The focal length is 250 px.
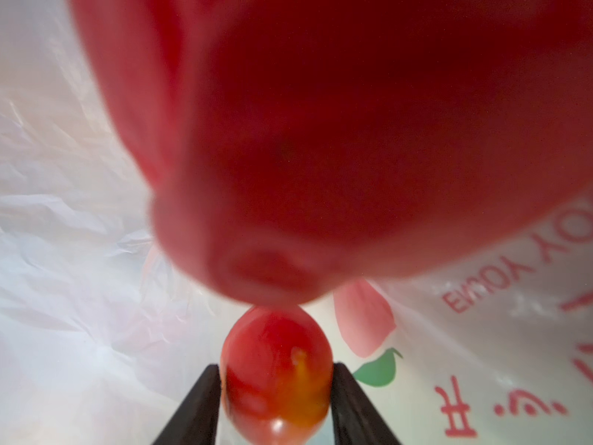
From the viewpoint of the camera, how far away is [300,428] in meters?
0.079

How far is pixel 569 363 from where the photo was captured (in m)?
0.066

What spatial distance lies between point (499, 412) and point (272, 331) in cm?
7.4

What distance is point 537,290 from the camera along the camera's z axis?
0.212 ft

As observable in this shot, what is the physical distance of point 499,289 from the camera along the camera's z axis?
7.2 cm

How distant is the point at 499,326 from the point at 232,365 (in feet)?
0.275

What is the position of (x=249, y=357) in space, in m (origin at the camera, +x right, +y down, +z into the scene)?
(-0.017, 0.044, 0.084)

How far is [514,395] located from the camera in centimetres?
7.6

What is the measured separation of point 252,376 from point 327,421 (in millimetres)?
62

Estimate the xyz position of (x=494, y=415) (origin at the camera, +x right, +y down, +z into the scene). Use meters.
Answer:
(0.062, 0.057, 0.082)

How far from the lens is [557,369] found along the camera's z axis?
0.068 metres

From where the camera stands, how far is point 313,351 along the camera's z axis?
86 millimetres

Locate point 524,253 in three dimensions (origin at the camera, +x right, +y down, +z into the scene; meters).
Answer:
(0.053, 0.007, 0.063)

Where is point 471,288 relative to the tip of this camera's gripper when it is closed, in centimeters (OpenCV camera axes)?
(6.2, -3.7, -1.2)

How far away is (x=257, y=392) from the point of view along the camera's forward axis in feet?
0.256

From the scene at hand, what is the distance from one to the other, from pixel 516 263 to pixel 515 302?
0.039ft

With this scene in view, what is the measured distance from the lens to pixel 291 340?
0.085 meters

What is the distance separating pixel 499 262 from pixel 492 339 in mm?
27

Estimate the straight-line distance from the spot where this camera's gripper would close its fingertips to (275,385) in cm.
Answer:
1.4

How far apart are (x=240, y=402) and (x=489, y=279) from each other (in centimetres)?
8.3
